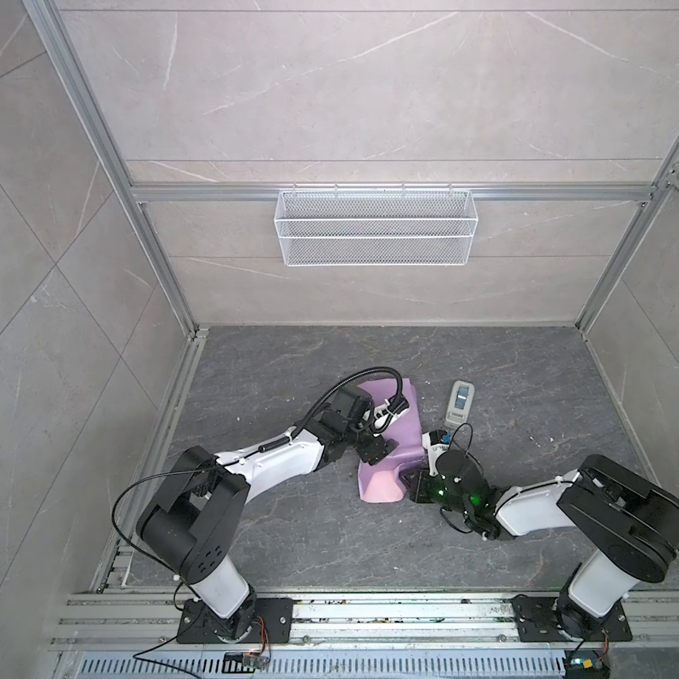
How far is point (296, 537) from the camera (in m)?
0.85
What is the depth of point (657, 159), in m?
0.90
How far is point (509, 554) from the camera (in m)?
0.83
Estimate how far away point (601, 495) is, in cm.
53.3
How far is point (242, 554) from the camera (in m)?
0.83
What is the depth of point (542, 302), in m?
1.20
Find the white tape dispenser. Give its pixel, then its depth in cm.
(459, 404), 100.9 cm
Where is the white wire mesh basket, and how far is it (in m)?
(440, 231), 0.901 m
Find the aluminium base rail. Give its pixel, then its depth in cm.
(334, 633), 74.1 cm
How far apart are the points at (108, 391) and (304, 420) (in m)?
0.52
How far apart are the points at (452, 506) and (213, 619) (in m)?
0.45
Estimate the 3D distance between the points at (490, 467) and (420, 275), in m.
0.53
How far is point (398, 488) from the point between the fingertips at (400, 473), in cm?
3.2
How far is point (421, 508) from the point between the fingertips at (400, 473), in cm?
8.5
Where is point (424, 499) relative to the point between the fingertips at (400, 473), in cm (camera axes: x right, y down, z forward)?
3.8, 2.5, -9.6
